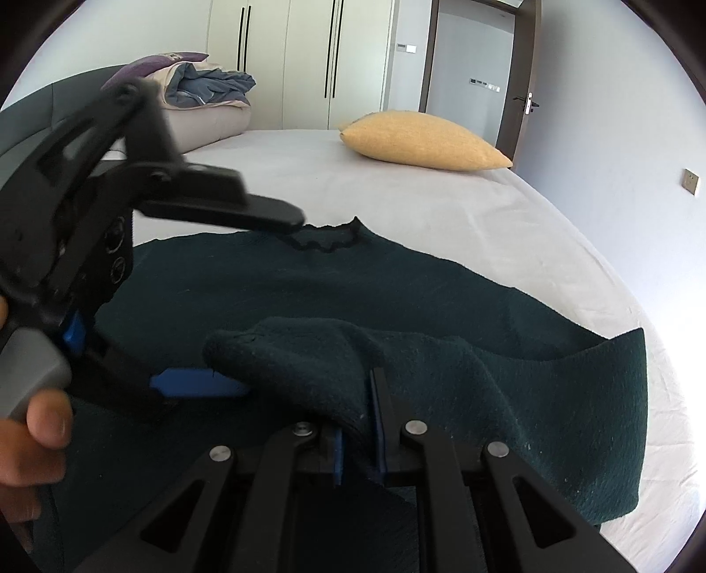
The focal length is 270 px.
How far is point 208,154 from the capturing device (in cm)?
73.9

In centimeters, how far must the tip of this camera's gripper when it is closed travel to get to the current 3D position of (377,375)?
1.8

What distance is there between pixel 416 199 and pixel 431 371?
345 mm

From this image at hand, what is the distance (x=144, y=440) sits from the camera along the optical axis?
116mm

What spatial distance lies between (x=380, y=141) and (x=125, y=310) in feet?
1.853

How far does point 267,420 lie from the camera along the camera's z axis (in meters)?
0.138

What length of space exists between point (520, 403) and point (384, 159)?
594mm

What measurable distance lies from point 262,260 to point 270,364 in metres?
0.175

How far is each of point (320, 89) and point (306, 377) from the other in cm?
224.6

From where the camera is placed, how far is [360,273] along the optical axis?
0.241 meters

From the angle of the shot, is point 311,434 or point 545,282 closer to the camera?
point 311,434

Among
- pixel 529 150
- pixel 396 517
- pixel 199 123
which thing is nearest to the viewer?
pixel 396 517

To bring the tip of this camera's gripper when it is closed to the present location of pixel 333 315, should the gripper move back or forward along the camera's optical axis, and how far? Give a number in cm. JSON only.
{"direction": "forward", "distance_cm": 6.9}

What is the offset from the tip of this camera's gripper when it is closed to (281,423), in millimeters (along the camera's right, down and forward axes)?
(-42, 29, 6)

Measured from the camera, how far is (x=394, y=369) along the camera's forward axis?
14.6 centimetres

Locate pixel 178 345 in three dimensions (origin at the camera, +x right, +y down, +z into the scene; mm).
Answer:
(-132, 30, 170)

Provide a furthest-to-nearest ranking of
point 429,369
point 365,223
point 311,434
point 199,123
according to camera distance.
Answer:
point 199,123 → point 365,223 → point 429,369 → point 311,434

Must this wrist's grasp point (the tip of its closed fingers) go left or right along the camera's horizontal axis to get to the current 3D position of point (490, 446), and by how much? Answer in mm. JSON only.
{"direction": "right", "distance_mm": 42}

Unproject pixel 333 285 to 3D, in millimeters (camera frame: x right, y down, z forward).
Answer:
(-18, -16, 223)

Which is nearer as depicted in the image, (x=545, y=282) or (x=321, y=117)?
(x=545, y=282)

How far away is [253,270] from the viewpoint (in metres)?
0.241

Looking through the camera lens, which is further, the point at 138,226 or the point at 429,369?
the point at 138,226

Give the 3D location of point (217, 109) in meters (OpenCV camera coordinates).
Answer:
(-0.600, -0.856, 0.842)

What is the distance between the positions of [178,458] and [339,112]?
7.414 feet

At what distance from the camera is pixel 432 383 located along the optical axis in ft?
0.480

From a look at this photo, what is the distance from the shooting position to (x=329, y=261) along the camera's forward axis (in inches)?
10.12

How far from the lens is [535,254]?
305mm
